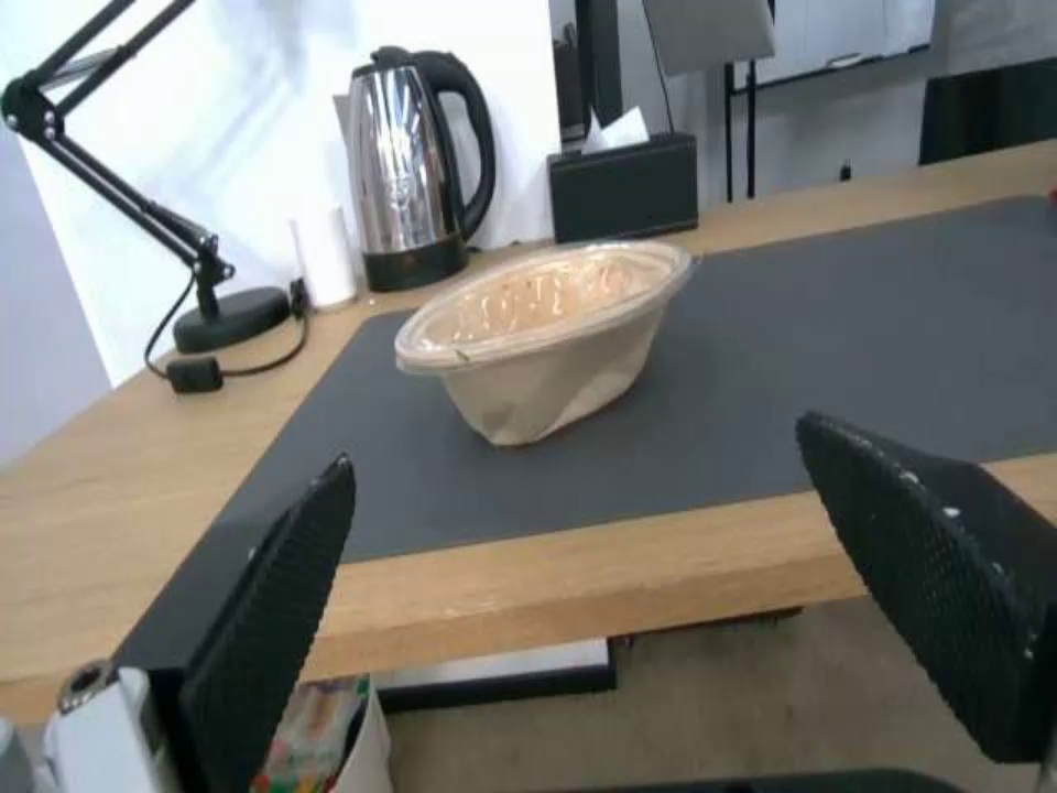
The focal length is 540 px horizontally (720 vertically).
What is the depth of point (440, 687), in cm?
130.6
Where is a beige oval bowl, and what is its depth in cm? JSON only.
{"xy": [534, 343], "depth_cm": 29.1}
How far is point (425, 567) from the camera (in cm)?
27.6
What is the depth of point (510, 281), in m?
0.417
